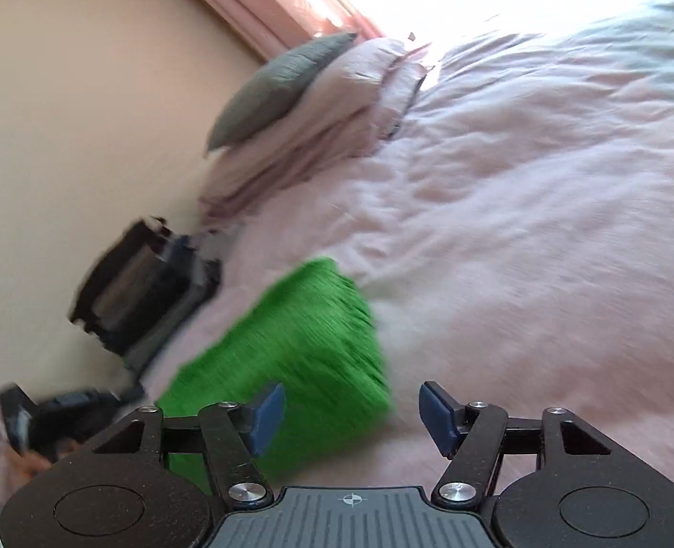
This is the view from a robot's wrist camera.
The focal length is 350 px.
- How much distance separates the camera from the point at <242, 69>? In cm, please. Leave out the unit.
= 184
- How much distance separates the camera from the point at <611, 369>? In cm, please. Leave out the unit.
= 14
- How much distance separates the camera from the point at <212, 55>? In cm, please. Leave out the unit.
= 171
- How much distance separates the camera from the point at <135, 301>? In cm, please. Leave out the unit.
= 71
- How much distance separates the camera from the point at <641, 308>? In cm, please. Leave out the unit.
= 15
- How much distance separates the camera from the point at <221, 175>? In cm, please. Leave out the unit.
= 105
